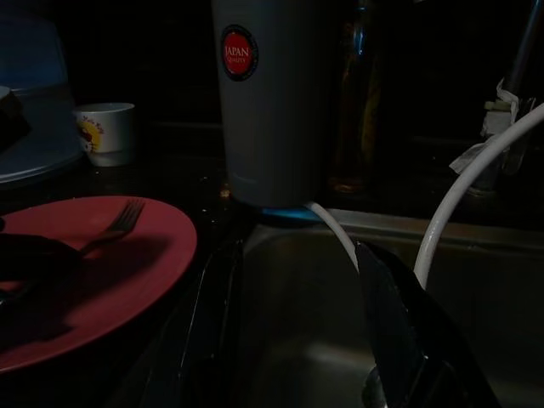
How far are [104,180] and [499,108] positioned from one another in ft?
1.563

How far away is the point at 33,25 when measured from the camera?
0.427 m

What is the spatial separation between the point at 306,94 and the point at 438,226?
0.168m

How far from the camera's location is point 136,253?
28.3 cm

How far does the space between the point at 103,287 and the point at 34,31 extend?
377mm

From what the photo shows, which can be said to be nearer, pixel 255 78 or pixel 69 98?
pixel 255 78

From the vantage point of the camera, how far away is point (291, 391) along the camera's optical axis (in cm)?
39.8

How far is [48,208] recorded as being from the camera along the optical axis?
0.334m

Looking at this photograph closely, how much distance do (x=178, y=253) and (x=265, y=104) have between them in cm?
16.0

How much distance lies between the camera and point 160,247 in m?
0.285

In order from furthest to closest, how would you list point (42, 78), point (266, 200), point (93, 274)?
point (42, 78), point (266, 200), point (93, 274)

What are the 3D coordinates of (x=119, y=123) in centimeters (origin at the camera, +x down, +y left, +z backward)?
(-10.6, 21.6, -47.6)

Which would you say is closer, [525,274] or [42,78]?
[525,274]

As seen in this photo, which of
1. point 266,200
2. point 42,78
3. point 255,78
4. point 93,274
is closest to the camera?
point 93,274

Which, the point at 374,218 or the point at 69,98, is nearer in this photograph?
the point at 374,218

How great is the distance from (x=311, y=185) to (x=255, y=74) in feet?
0.442

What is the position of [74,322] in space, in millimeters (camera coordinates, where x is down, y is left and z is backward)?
(78, 125, -212)

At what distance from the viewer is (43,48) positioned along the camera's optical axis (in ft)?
1.450

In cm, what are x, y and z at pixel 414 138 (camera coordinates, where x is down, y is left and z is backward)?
(-7.8, -18.4, -44.1)

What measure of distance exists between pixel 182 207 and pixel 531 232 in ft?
1.230

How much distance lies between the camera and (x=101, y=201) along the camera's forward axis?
34.7 cm

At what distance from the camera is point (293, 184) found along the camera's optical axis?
1.202 feet

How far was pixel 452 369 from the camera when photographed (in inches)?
2.49
